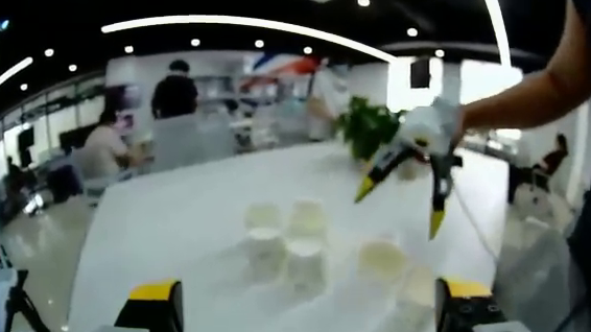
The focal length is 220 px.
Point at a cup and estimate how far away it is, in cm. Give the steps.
Position in the image: (305, 264)
Edges: (286, 266), (324, 266)
Span in the image = 324 - 286 = 38 px
Actual span ≈ 5.4 cm
Depth = focal length · actual span / span in the image = 220 · 5.4 / 38 = 31.3 cm
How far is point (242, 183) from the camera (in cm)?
78.5
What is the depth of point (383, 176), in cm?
34.0
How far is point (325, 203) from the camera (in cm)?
63.7
